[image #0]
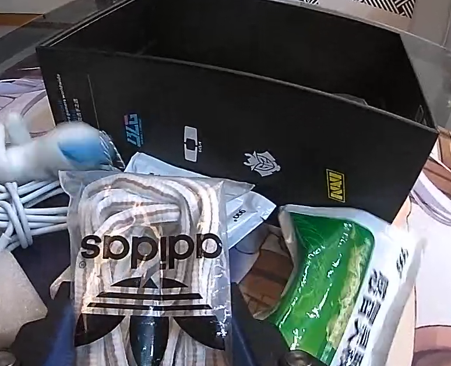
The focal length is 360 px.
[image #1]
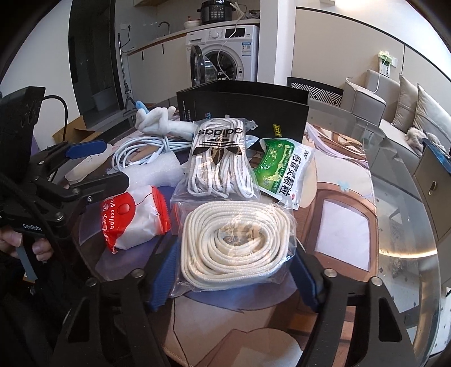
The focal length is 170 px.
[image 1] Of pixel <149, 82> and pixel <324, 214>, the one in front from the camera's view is pixel <324, 214>.
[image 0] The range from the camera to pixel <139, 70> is 14.2 centimeters.
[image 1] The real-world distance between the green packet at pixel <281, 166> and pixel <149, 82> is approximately 217.2 centimeters.
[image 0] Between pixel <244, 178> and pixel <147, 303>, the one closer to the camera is pixel <147, 303>.
